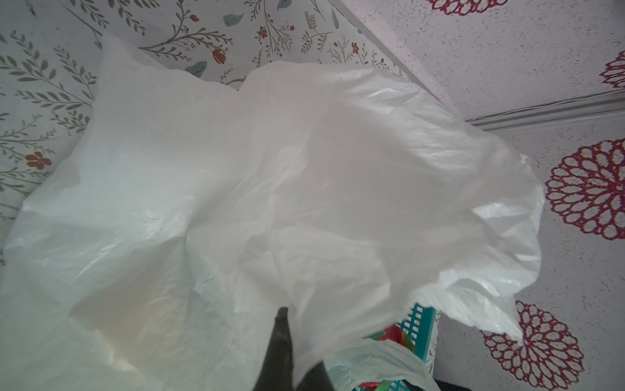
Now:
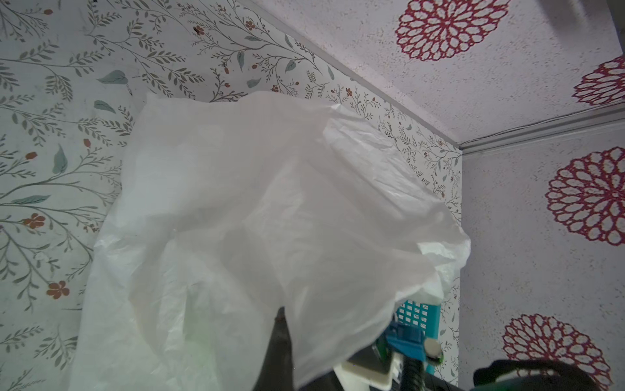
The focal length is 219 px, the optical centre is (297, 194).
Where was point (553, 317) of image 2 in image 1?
[534, 305]
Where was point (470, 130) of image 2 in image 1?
[478, 107]
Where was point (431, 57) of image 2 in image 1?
[458, 10]
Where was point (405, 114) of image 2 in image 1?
[415, 83]
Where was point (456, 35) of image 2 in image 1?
out of view
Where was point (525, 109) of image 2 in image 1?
[543, 87]
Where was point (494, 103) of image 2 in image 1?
[513, 77]
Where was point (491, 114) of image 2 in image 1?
[506, 90]
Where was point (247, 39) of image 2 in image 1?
out of view
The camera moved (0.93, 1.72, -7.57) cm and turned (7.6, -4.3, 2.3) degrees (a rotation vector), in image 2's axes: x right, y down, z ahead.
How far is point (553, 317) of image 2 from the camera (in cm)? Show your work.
In image 1: (534, 305)
Lens distortion: small, but non-square pixels can throw off triangulation
Depth ≈ 52.8 cm
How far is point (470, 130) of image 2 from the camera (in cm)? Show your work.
In image 1: (478, 107)
Lens distortion: small
With the camera's turn undone = (478, 107) rotated by (-7.6, 4.3, -2.3) degrees = (495, 127)
Disparity in x = 495 − 470 = 25 px
Pixels from centre = 495 − 297 = 198 px
Depth = (focal length × move right − pixels from centre × move ahead) ÷ disparity = (219 × 0.93 − 198 × (-7.57)) ÷ 25 = (203.67 − (-1498.86)) ÷ 25 = 1702.53 ÷ 25 = 68.1 cm
